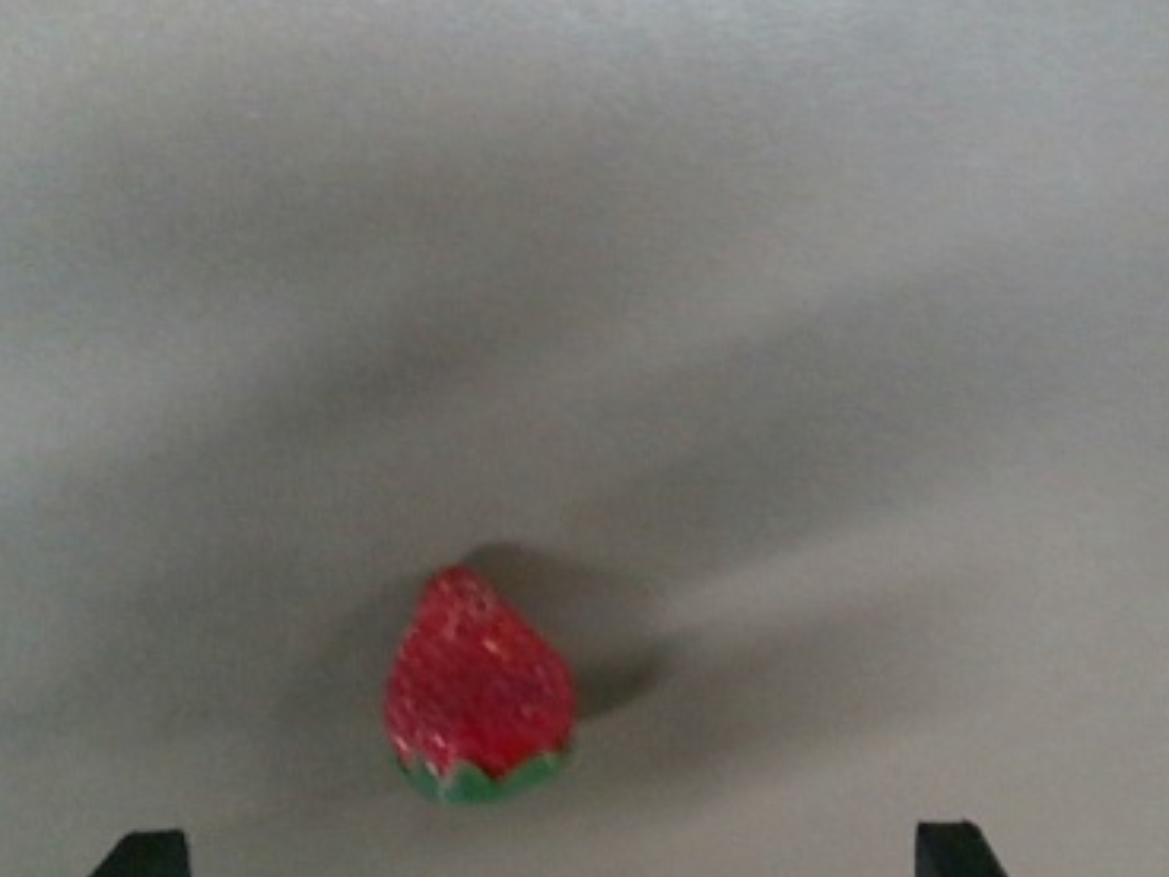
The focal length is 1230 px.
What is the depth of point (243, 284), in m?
0.197
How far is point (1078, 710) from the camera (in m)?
0.226
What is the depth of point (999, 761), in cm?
22.8
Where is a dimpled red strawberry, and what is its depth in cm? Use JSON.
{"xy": [478, 710], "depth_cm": 19.4}
